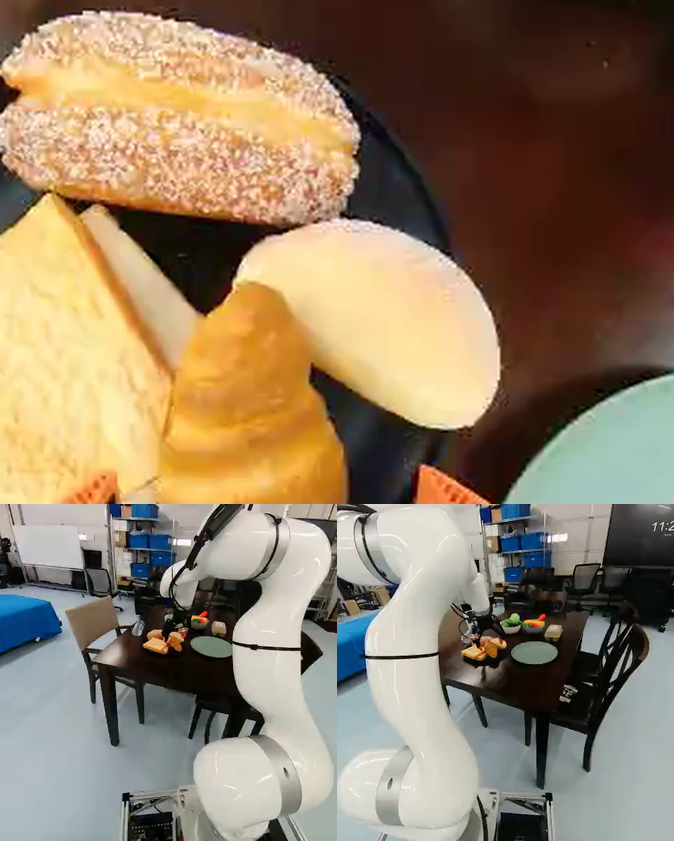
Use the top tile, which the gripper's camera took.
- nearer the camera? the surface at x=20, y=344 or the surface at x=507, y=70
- The surface at x=20, y=344, by the look of it.
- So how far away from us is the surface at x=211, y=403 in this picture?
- 15.9 cm or so.
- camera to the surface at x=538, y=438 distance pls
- That's 26.0 cm.
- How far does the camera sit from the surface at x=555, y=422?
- The depth is 26.4 cm.
